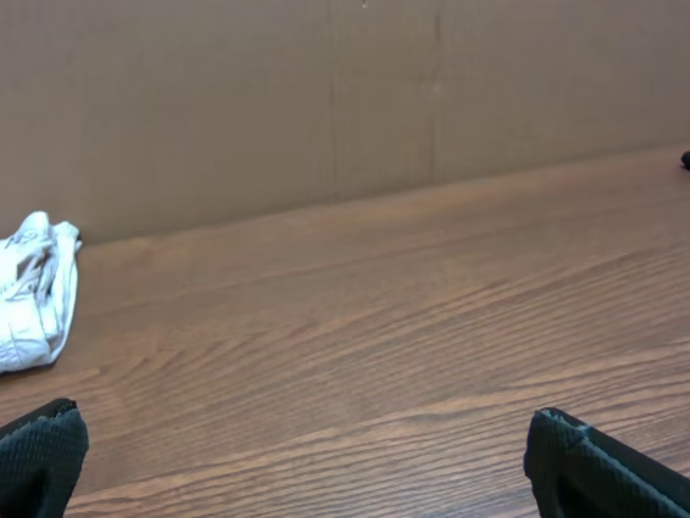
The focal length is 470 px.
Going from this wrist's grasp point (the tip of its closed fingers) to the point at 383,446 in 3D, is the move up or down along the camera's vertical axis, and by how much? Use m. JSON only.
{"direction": "down", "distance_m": 0.084}

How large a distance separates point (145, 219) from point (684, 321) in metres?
0.582

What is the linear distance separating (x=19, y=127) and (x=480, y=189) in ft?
1.925

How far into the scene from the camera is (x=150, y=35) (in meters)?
0.508

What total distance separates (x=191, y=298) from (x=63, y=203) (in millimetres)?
253

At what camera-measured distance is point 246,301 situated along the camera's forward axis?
0.445 m

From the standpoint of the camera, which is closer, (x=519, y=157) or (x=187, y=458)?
(x=187, y=458)

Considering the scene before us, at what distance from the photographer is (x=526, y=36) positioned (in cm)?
64.2

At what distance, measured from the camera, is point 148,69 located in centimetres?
52.3

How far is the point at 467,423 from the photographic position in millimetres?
309

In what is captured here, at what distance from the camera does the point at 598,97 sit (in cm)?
71.4

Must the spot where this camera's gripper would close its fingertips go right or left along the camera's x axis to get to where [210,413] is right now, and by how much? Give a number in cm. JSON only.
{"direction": "left", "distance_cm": 8.7}

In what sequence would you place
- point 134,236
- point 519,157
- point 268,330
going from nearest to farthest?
point 268,330
point 134,236
point 519,157

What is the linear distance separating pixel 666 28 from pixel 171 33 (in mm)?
680

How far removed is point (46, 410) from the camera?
0.263ft

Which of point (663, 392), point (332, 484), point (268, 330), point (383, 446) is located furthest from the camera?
point (268, 330)

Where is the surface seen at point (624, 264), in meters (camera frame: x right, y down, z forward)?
(0.270, 0.005, 0.473)

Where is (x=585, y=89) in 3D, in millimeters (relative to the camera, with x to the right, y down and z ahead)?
(348, -245, 703)

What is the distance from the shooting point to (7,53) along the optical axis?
47.5cm

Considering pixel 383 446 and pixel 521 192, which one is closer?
pixel 383 446

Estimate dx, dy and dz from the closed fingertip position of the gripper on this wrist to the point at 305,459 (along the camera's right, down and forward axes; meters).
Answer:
(-0.016, 0.091, 0.193)

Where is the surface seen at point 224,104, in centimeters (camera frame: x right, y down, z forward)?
(-14.9, -19.0, 56.5)

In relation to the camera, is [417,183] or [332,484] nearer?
[332,484]

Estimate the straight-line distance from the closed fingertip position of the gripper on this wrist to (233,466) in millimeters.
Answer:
219

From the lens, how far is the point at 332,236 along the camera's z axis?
559mm

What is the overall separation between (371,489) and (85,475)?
179mm

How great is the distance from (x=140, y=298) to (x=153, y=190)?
0.184 metres
